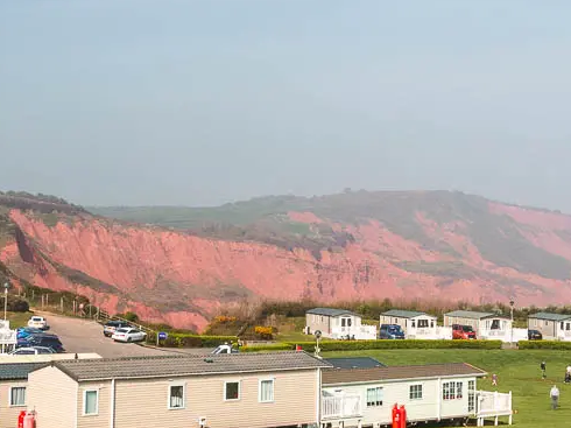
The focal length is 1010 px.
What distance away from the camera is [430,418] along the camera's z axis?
3865cm

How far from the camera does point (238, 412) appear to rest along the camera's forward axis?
113 ft

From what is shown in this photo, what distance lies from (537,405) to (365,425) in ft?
39.5

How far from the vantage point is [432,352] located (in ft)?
222

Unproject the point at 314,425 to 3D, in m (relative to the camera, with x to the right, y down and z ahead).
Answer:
(1.03, 7.51, 35.77)

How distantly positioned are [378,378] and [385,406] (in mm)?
1079

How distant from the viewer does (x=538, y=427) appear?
108 feet

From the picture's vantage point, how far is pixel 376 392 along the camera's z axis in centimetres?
3779

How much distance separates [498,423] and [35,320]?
46153mm

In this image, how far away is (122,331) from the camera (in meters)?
72.4

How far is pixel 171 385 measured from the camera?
3300 cm

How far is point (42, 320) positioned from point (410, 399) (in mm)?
44177

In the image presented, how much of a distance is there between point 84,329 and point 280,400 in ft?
154

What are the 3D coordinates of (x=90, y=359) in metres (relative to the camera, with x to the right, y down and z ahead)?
(-6.86, 5.16, 36.16)

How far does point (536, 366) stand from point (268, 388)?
3262 cm

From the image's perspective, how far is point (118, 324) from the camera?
261 ft

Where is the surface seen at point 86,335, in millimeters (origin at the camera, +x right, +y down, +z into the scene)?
(-14428, 8881, 74767)

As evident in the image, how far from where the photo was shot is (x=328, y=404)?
36.1 metres
